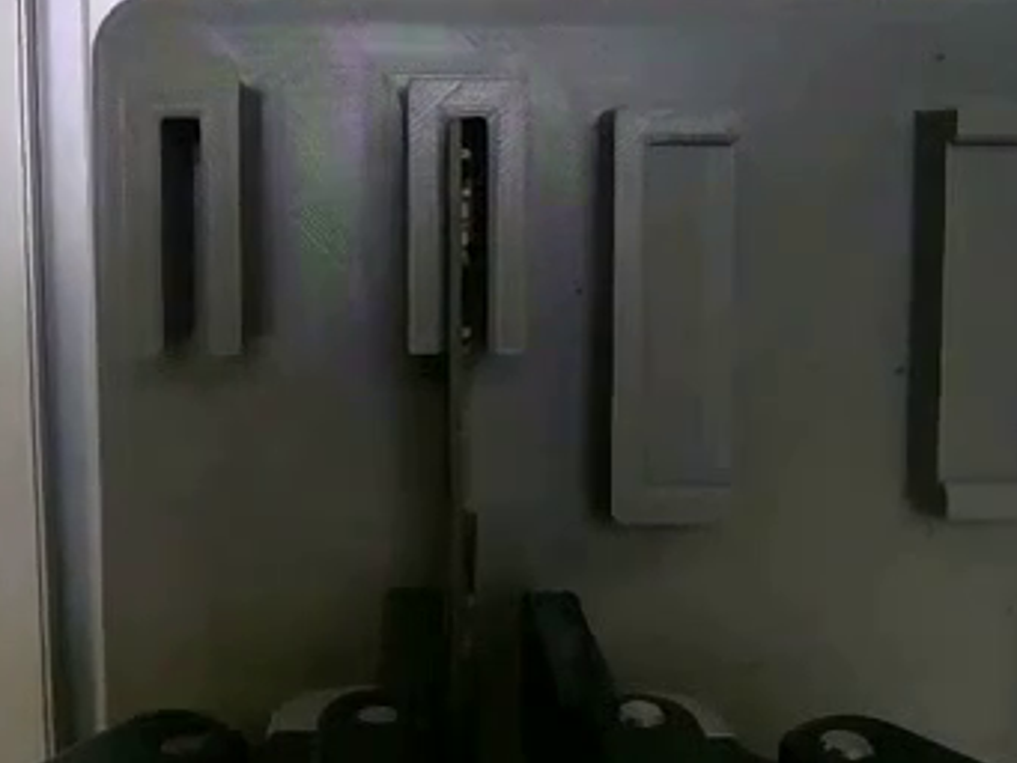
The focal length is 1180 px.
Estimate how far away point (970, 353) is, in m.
0.166
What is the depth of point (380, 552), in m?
0.172
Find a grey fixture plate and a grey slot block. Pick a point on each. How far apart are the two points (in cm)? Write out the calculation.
Grey fixture plate: pixel (272, 475), depth ≈ 17.1 cm
Grey slot block: pixel (672, 385), depth ≈ 16.4 cm
Offset in the image plane ≈ 5.8 cm
Depth offset = 17.1 - 16.4 = 0.7 cm
Total distance = sqrt(offset in the image plane^2 + depth offset^2) = sqrt(5.8^2 + 0.7^2) = 5.8 cm
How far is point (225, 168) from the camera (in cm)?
14.7
